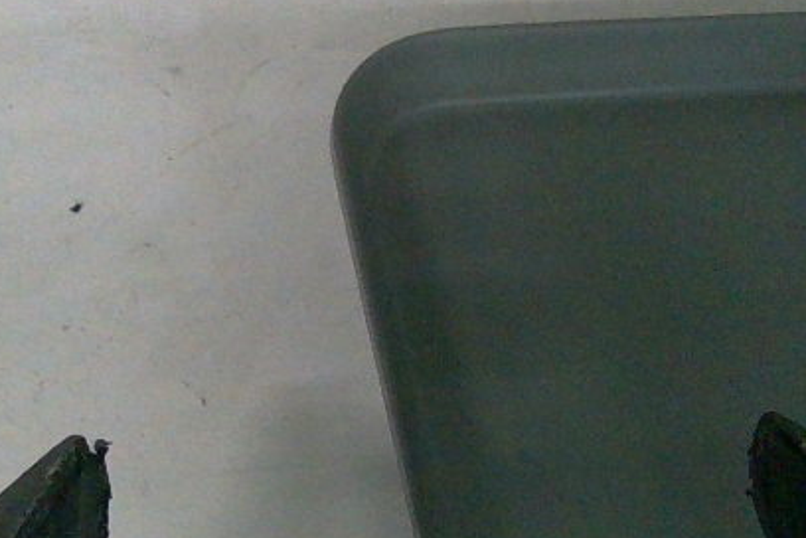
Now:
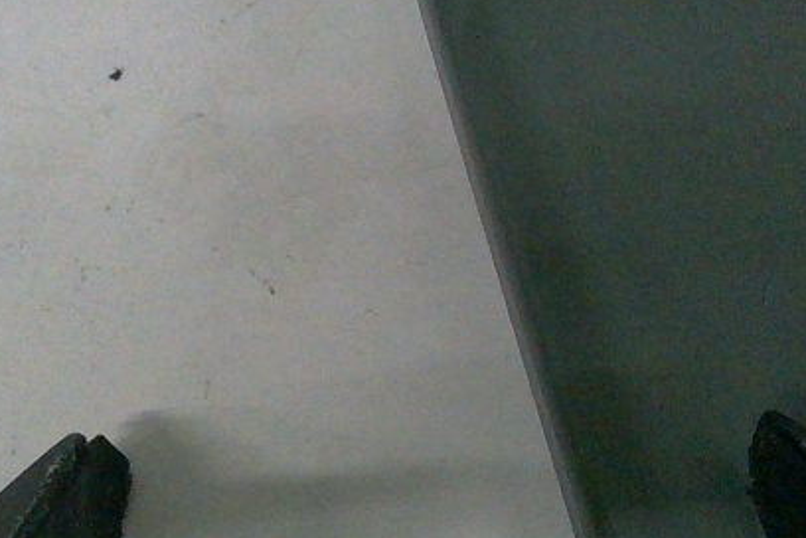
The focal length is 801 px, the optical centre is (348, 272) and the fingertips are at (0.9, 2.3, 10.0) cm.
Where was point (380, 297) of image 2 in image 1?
[294, 406]
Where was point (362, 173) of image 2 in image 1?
[285, 295]
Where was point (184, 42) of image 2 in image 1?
[137, 178]
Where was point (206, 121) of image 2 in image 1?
[153, 249]
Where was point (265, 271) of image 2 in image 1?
[198, 384]
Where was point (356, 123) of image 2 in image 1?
[282, 252]
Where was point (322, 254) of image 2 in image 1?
[248, 368]
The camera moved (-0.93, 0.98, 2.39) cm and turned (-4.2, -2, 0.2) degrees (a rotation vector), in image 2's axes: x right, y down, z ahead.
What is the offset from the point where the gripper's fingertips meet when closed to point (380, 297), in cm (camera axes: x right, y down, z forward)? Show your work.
Same point in image 1: (294, 406)
Lens distortion: small
Without the rotation = (294, 406) rotated by (4.2, 2, -0.2) degrees = (323, 346)
Parallax in x = 323 − 380 = -57 px
Pixels from centre = 323 − 348 = -25 px
Depth = (focal length × move right − pixels from centre × move ahead) ÷ parallax = (801 × (-0.93) − (-25) × 2.39) ÷ (-57) = (-744.93 − (-59.75)) ÷ (-57) = -685.18 ÷ (-57) = 12.0 cm
Right of the camera = (x − centre x) × depth ÷ focal length = (380 − 348) × 12.0 ÷ 801 = 0.5 cm
Down from the camera = (y − centre y) × depth ÷ focal length = (297 − 272) × 12.0 ÷ 801 = 0.4 cm
From the fingertips = (right, down, depth) − fingertips = (0.5, 0.4, 12.0) − (0.9, 2.3, 10.0) = (-0.4, -1.9, 2.0) cm
Between the fingers? no
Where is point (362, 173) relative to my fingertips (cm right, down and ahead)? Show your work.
Same point in image 1: (285, 295)
Lens distortion: small
Without the rotation = (285, 295) rotated by (4.2, 2, -0.2) degrees = (313, 236)
Parallax in y = 236 − 173 = 63 px
Pixels from centre = 236 − 272 = -36 px
Depth = (focal length × move down − pixels from centre × move ahead) ÷ parallax = (801 × 0.98 − (-36) × 2.39) ÷ 63 = (784.98 − (-86.04)) ÷ 63 = 871.02 ÷ 63 = 13.8 cm
Right of the camera = (x − centre x) × depth ÷ focal length = (362 − 348) × 13.8 ÷ 801 = 0.2 cm
Down from the camera = (y − centre y) × depth ÷ focal length = (173 − 272) × 13.8 ÷ 801 = -1.7 cm
From the fingertips = (right, down, depth) − fingertips = (0.2, -1.7, 13.8) − (0.9, 2.3, 10.0) = (-0.7, -4.0, 3.8) cm
Between the fingers? no
